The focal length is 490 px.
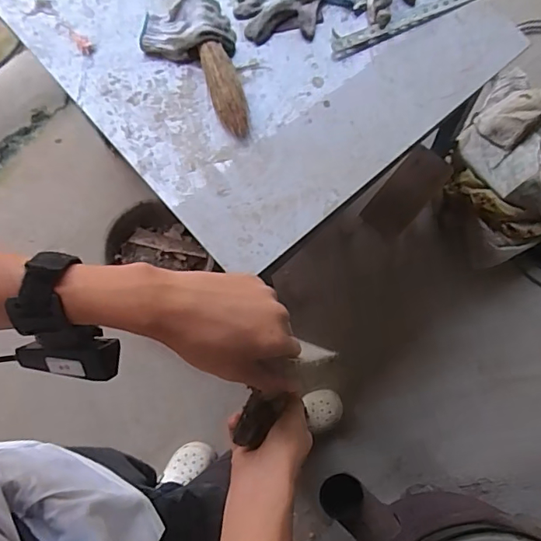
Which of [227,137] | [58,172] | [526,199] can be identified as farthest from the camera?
[58,172]

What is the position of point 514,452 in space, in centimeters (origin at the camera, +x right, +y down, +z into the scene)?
(72.4, 53.8, 131.1)

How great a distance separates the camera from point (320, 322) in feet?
5.276

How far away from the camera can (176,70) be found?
43.40 inches

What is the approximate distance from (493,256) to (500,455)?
60.2 cm

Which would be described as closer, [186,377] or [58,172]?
[186,377]

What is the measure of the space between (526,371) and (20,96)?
179.3 cm

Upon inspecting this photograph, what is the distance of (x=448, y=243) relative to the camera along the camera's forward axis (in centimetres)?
150.0

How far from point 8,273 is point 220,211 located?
0.666 metres

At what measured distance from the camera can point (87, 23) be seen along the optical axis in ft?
3.739

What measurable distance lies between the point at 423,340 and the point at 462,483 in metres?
0.458

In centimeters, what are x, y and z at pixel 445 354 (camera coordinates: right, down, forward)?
(56.5, 27.4, 149.7)

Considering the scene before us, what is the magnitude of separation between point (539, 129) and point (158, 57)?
111.3 cm

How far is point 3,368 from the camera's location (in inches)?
60.04

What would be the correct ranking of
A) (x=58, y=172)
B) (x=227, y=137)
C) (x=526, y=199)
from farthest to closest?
(x=58, y=172) → (x=526, y=199) → (x=227, y=137)

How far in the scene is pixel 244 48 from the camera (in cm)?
110.2

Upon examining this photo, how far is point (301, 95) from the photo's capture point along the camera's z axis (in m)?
1.076

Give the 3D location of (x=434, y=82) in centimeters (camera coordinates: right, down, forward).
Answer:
(34.8, -38.8, 105.5)

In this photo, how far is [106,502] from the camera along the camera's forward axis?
0.461 meters

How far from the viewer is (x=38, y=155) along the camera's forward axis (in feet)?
5.760

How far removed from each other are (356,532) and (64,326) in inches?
31.95

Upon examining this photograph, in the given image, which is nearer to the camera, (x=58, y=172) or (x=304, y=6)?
(x=304, y=6)
